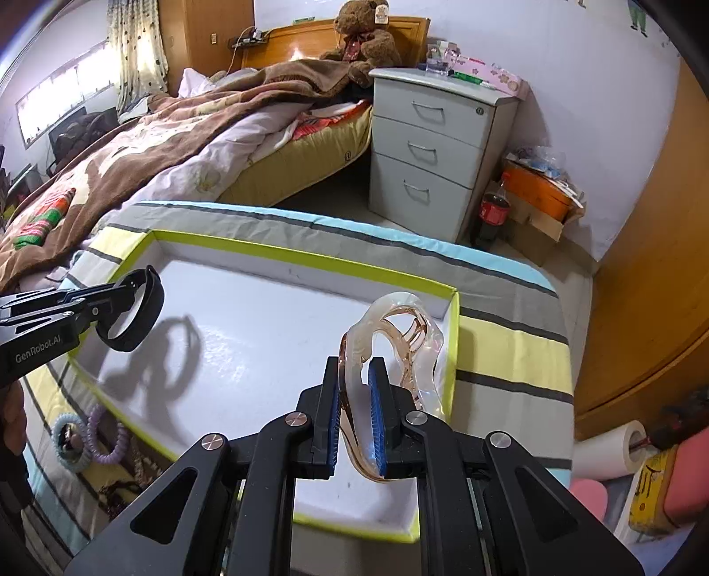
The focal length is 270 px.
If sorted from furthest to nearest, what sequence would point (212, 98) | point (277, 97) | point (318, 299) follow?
point (212, 98) > point (277, 97) > point (318, 299)

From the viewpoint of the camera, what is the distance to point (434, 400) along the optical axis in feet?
0.397

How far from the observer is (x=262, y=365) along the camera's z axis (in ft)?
0.555

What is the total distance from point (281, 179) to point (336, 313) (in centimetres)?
64.9

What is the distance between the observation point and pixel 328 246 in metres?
0.235

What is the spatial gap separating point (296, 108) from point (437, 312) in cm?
81.6

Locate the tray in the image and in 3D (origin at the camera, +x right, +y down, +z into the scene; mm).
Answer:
(284, 254), at (-49, -31, 190)

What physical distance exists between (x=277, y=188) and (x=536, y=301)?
0.708 m

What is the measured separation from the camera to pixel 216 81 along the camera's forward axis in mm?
1153

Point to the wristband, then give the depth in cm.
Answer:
[138, 319], 13.1 cm

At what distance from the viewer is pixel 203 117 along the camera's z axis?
2.541ft

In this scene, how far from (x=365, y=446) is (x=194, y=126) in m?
1.043

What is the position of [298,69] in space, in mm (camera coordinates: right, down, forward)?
(-196, -833, 723)

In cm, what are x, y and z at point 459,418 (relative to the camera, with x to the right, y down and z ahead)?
(6.7, 7.6, 15.0)

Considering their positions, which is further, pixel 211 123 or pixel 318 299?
pixel 211 123

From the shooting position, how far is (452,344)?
0.479ft

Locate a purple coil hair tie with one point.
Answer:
[109,437]

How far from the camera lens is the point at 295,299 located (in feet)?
0.657

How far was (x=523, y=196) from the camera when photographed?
0.793 metres

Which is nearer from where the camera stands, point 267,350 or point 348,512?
point 348,512
